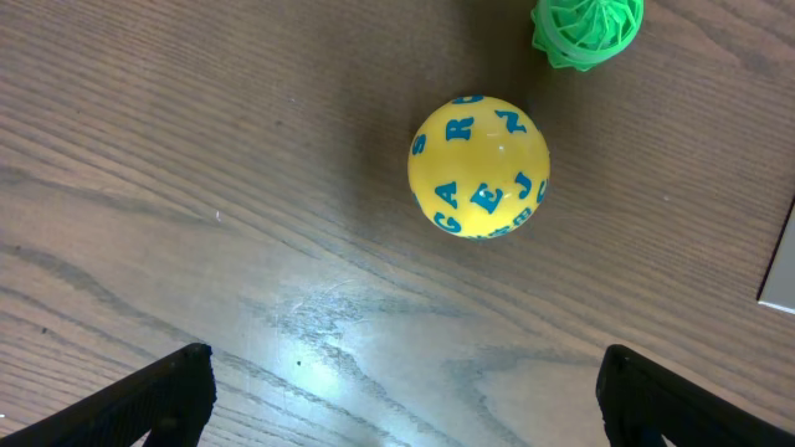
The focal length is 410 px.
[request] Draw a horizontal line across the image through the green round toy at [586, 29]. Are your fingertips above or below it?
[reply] The fingertips appear below the green round toy at [586, 29] in the image.
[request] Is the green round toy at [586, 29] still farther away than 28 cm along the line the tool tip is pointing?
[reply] nope
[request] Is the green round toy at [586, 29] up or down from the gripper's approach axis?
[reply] In gripper coordinates, pointing straight at the green round toy at [586, 29] requires the gripper to move up.
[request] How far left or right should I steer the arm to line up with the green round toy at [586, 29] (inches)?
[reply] The sideways correction needed to align the end effector with the green round toy at [586, 29] is 3.6 in to the right.
